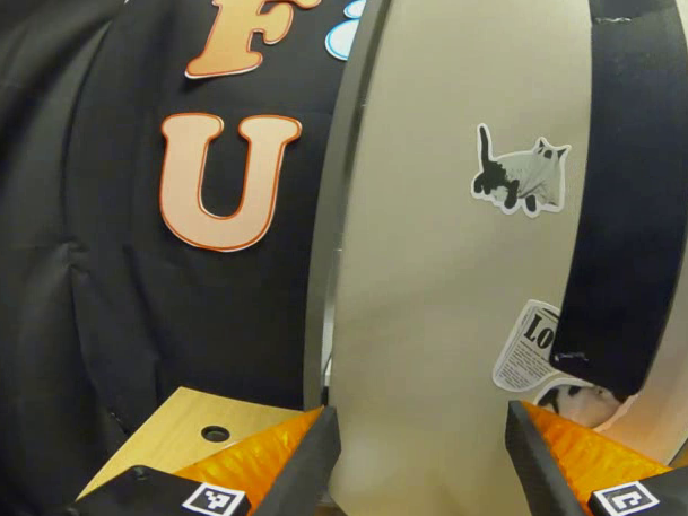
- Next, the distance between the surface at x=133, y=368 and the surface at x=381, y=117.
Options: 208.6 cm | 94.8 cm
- 94.8 cm
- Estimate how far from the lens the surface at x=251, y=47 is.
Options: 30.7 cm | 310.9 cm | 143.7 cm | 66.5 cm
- 66.5 cm
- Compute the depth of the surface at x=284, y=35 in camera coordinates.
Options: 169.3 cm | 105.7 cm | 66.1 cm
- 66.1 cm
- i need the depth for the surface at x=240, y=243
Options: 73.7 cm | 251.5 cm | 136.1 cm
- 73.7 cm
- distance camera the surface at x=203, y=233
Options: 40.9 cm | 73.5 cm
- 73.5 cm
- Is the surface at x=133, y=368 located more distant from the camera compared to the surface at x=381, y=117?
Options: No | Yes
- Yes
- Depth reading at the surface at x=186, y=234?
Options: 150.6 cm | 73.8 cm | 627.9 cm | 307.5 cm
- 73.8 cm
